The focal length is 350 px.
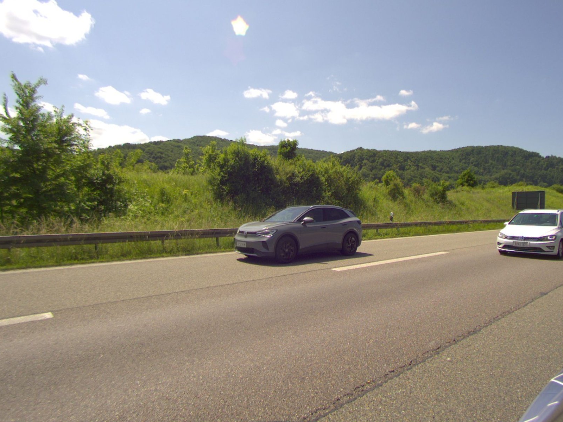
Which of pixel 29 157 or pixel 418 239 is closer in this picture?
pixel 29 157

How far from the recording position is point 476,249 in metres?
12.9

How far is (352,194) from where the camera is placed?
26.9m

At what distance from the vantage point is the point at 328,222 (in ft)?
35.3

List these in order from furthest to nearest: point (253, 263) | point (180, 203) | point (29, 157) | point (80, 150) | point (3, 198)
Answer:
point (180, 203) > point (80, 150) > point (3, 198) > point (29, 157) > point (253, 263)

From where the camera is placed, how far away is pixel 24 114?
41.5ft

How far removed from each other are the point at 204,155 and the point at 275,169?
439 cm

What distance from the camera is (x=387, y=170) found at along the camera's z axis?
30.8 metres

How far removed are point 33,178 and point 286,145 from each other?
80.1ft

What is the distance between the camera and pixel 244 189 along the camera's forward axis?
67.9ft

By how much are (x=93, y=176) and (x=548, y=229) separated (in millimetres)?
18447

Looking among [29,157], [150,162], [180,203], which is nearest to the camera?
[29,157]

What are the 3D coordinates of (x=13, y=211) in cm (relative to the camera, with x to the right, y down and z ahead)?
(-1070, 3, 1394)

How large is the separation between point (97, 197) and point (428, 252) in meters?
14.3

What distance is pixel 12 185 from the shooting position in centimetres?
1302

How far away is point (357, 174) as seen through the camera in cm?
2589

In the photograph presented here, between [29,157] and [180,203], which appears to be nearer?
[29,157]

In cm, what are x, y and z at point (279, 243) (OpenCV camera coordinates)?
(-6, 86, 950)

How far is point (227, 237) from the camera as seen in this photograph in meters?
13.2

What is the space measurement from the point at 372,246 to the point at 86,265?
9.86 m

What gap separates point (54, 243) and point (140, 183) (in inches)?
392

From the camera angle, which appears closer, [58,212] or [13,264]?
[13,264]

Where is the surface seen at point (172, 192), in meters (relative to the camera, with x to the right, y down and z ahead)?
(-5.82, -0.98, 18.76)
